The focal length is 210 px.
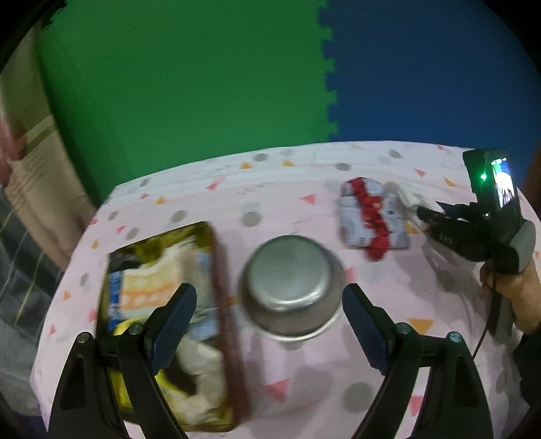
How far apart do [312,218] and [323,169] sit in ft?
0.416

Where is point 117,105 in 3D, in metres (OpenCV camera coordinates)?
(-0.392, -0.320, 0.354)

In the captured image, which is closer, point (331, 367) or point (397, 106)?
point (331, 367)

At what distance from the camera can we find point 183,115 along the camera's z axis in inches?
15.69

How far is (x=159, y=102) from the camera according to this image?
368 mm

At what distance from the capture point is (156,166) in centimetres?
49.1

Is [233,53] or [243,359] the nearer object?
[243,359]

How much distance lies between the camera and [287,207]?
319 mm

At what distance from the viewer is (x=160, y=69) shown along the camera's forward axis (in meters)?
0.309

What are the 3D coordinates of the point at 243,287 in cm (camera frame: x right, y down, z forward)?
(-2.9, 6.3, 21.8)

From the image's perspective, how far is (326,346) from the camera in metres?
0.182

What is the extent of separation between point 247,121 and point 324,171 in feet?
0.678

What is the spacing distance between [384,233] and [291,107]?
32.5 centimetres

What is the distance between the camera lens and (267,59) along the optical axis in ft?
1.018

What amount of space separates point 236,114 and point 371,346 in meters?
0.462

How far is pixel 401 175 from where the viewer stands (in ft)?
1.078

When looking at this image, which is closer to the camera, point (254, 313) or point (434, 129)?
point (254, 313)

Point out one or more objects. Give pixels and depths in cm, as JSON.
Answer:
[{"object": "glove", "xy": [404, 196], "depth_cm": 25.1}, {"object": "towel", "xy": [145, 290], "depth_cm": 18.6}, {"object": "ruffled cloth", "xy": [372, 216], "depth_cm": 25.3}, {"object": "gold tray", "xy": [223, 304], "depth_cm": 20.2}, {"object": "upturned steel bowl", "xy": [290, 273], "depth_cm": 20.0}]
